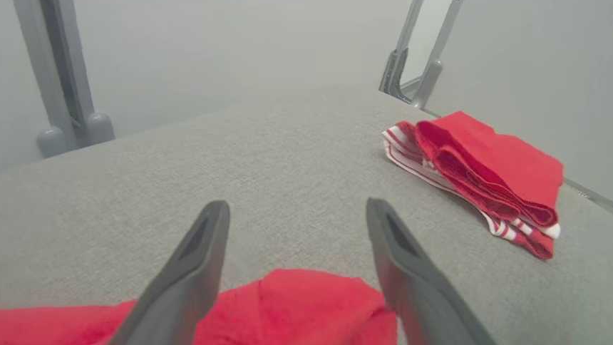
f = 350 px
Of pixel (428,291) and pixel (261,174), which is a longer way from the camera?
pixel (261,174)

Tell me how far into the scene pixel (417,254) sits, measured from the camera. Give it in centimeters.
8.2

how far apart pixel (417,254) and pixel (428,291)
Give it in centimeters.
1.2

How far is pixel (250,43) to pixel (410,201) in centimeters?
55.6

